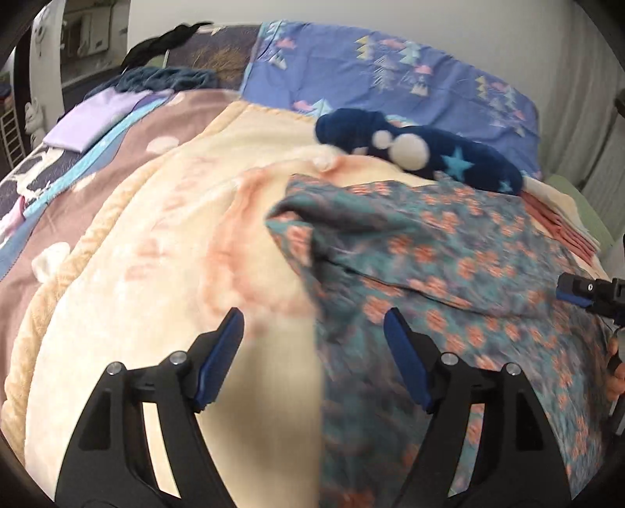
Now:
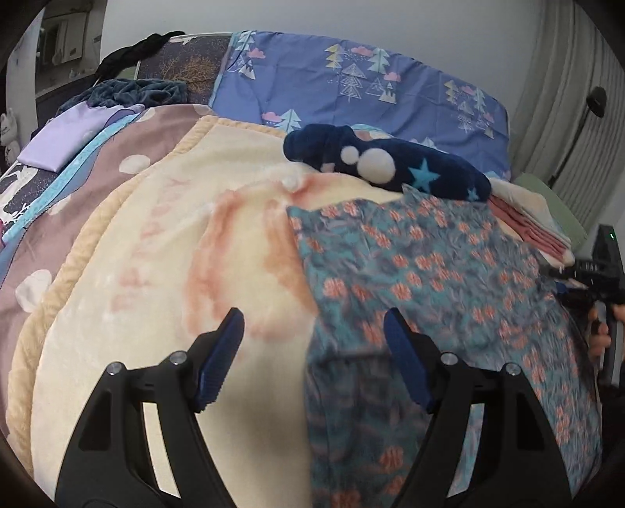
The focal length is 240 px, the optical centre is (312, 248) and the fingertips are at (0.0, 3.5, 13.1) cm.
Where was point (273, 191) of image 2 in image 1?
[303, 169]
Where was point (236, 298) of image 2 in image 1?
[258, 271]
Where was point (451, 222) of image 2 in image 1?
[484, 211]
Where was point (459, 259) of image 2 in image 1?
[491, 249]
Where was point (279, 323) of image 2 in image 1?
[301, 298]
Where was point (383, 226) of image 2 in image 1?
[415, 209]
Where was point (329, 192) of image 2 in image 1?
[360, 172]
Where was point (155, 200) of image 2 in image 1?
[180, 176]
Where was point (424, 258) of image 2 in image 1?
[456, 244]
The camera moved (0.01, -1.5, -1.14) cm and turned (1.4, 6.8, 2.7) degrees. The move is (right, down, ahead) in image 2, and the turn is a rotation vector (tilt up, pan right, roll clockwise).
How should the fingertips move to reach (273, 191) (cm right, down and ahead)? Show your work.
Match in image 1: (303, 169)
Lens distortion: too large to triangulate
Depth ≈ 27.3 cm
Right of the camera ≈ -4.6 cm
Down from the camera ≈ -6.7 cm
Offset = (right, down, depth) - fingertips = (-4.6, -6.7, 27.3) - (0.0, 3.5, 13.1) = (-4.6, -10.2, 14.2) cm
Would closing now pinch that exact spot? no
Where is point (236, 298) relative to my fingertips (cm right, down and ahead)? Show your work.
Match in image 1: (258, 271)
Lens distortion: too large to triangulate
Depth ≈ 17.3 cm
Right of the camera ≈ -5.8 cm
Down from the camera ≈ 3.8 cm
Offset = (right, down, depth) - fingertips = (-5.8, 3.8, 17.3) - (0.0, 3.5, 13.1) = (-5.8, 0.3, 4.2) cm
Would closing now pinch that exact spot? no
